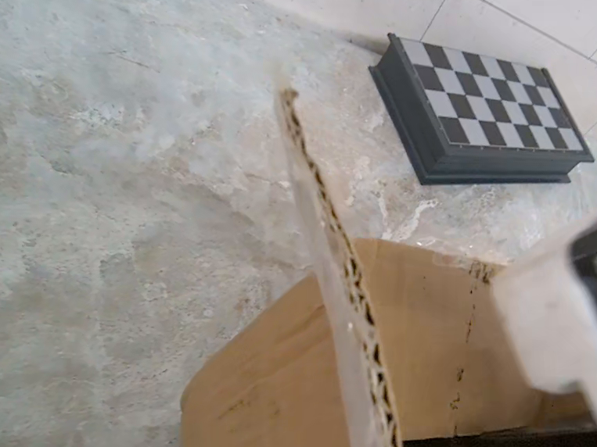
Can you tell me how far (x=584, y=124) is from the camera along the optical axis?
2.356ft

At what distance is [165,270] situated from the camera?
33.8 centimetres

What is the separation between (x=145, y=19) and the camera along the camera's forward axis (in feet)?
1.47

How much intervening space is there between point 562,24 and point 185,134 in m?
0.44

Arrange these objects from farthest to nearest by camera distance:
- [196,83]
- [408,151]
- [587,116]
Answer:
[587,116] → [408,151] → [196,83]

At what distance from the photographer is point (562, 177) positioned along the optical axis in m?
0.60

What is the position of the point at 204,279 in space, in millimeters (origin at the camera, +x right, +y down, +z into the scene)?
(-56, 35, 345)

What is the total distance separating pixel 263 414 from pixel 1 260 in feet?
0.63

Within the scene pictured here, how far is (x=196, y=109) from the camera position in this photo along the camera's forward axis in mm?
421

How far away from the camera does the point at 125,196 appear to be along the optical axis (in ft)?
1.17

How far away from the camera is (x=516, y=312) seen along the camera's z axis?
97 mm

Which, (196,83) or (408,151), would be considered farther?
(408,151)

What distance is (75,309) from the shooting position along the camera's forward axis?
306 mm

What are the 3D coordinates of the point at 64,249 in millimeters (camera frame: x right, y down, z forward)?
(-124, 17, 323)

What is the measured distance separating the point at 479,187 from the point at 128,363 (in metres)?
0.37

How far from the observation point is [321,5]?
0.56 m

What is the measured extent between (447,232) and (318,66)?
0.585 ft

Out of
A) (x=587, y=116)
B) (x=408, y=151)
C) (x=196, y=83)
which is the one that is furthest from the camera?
(x=587, y=116)

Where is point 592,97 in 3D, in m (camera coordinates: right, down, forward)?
(0.388, -0.157, 0.679)

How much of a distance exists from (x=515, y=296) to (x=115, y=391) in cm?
24.5

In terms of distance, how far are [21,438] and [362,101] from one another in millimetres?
367

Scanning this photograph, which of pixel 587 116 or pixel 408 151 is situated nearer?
pixel 408 151
